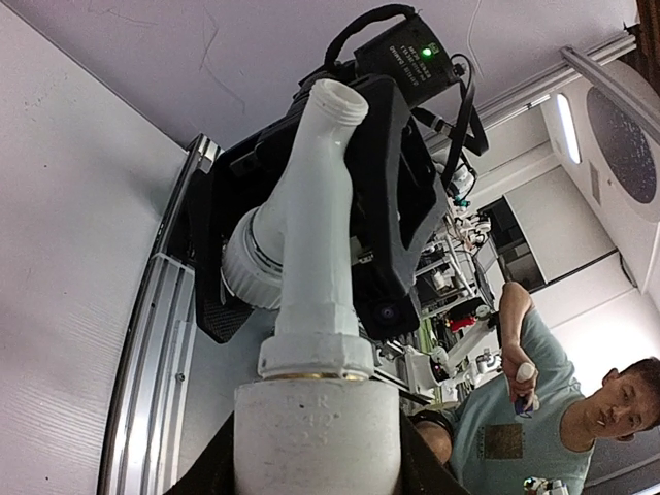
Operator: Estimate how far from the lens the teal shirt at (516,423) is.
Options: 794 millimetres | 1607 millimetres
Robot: 794 millimetres
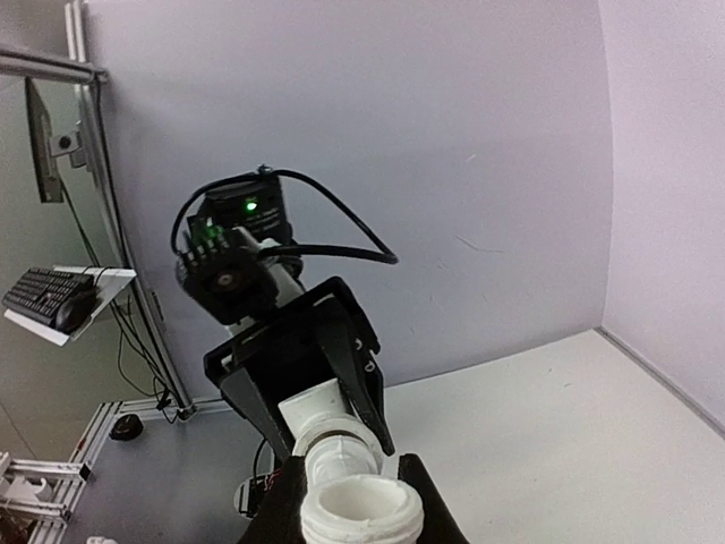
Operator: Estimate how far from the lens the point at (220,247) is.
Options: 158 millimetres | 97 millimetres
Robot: 158 millimetres
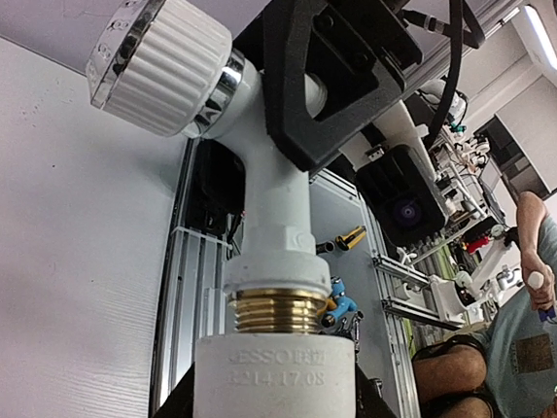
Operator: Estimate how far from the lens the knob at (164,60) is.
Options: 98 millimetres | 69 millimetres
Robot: 69 millimetres
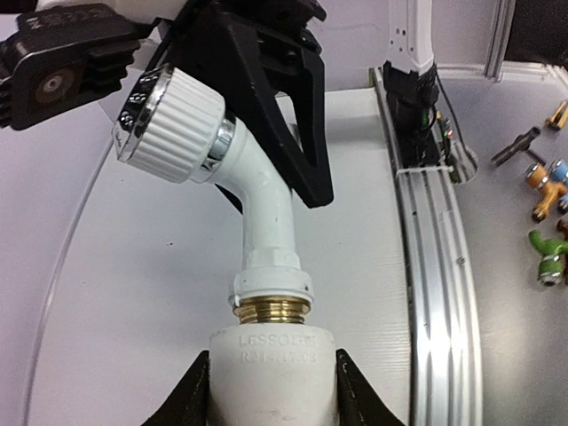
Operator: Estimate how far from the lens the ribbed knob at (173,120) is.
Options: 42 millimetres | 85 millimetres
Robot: 85 millimetres
